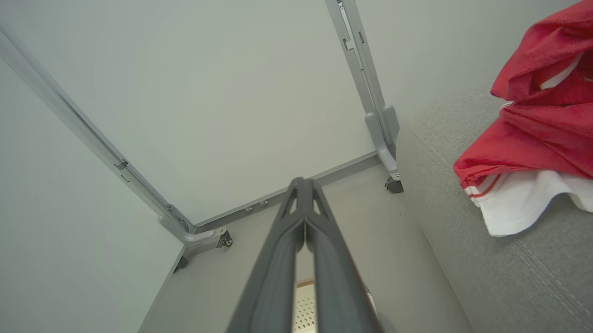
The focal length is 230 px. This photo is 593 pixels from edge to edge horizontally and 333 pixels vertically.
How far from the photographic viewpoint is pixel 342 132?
0.861m

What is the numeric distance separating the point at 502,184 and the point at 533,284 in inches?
3.86

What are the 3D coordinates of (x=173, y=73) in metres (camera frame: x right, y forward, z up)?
(-0.418, 0.764, 0.322)

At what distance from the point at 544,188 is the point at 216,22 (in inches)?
32.72

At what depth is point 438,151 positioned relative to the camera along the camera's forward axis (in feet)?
1.169

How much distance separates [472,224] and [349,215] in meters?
0.537

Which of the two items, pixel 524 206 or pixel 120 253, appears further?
pixel 120 253

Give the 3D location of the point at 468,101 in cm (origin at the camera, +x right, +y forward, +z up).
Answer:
(29.9, 38.2, 11.4)

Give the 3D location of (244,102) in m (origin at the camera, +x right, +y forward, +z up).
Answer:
(-0.184, 0.812, 0.232)

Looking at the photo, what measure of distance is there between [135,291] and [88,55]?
0.809 metres

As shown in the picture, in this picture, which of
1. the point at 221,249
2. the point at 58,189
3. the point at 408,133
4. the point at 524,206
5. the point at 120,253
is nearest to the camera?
the point at 524,206

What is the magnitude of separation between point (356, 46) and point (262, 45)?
0.302 m

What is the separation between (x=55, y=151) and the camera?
66.1cm

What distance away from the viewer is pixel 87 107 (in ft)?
2.683

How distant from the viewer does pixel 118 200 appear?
791 millimetres

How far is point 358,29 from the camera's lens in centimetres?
69.5

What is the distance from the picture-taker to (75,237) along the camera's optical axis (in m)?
0.631

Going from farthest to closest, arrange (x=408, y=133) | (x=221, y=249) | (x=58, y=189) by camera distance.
1. (x=221, y=249)
2. (x=58, y=189)
3. (x=408, y=133)

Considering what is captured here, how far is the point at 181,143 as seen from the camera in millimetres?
894

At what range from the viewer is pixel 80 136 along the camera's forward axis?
0.748 m

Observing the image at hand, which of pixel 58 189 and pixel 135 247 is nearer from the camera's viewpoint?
pixel 58 189

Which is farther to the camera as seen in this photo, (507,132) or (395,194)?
(395,194)

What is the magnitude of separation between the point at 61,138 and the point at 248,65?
0.642m
